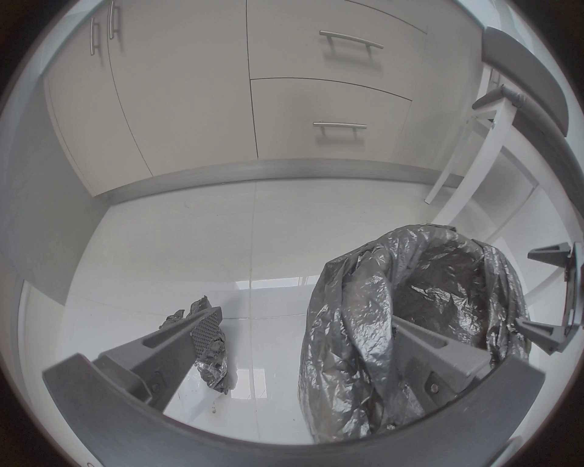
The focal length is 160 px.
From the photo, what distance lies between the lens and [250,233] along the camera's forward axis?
415mm

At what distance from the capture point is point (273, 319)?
0.937 ft

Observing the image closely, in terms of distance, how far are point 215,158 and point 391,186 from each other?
66.7 centimetres

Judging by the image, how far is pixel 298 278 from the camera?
0.34 metres

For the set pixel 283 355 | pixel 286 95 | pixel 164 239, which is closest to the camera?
pixel 283 355

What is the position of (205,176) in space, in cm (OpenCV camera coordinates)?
(-31.6, -21.0, 51.4)

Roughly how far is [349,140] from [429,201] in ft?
1.43

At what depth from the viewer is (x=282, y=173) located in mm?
554

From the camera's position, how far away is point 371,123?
0.37 meters

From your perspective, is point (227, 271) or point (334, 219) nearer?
point (227, 271)

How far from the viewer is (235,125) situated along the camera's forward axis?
0.35 m

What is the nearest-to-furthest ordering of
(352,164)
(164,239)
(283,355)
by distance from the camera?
(283,355), (164,239), (352,164)

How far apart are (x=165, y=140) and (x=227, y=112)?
20.5 cm

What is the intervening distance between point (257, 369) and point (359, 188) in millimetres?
615

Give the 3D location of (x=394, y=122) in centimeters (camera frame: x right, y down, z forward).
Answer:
(31.0, -33.7, 36.2)

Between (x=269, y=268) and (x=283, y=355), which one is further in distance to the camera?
(x=269, y=268)

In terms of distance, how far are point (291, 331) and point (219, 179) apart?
54.4cm

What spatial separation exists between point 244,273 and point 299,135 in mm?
390

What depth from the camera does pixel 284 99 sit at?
314 millimetres

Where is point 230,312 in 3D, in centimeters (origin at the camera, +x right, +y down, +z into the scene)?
(-12.7, 16.2, 29.0)

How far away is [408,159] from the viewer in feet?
1.52

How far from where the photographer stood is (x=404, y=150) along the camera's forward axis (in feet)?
1.43

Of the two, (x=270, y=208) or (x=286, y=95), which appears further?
(x=270, y=208)
